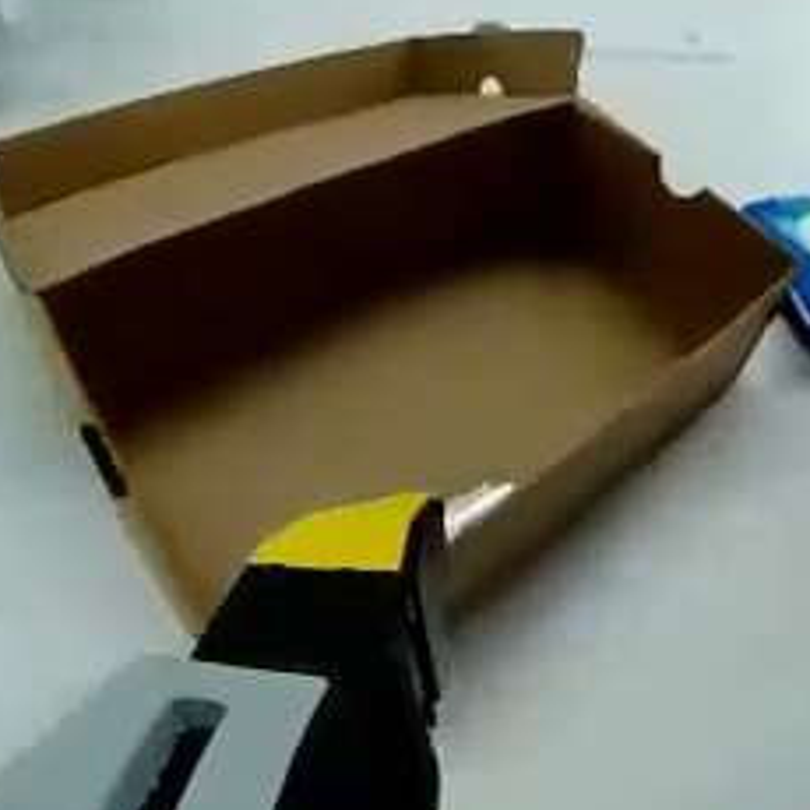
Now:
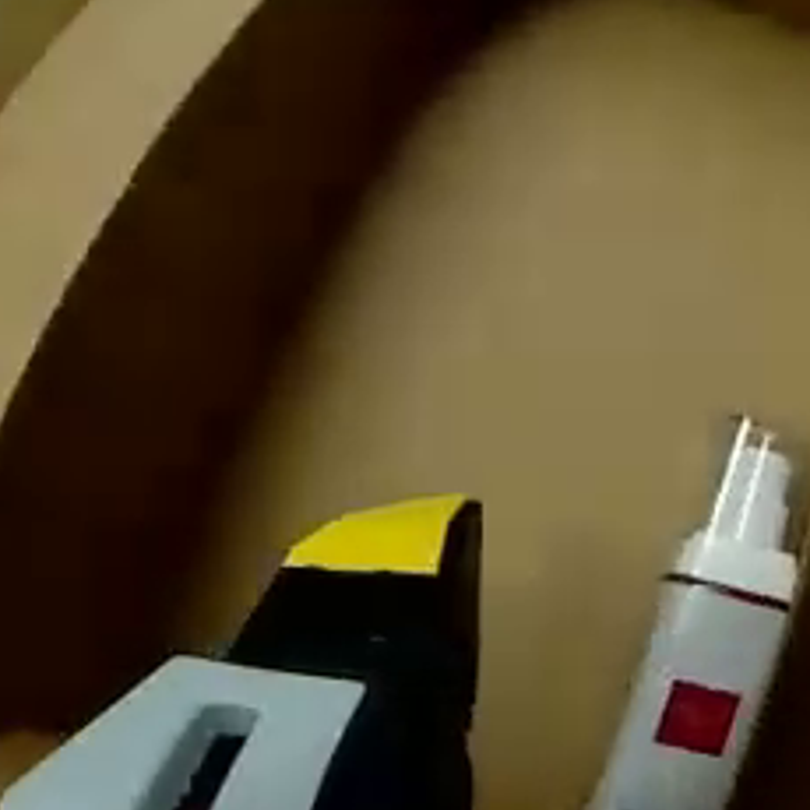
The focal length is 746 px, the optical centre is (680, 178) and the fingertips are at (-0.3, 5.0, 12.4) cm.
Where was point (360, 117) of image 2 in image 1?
[403, 258]
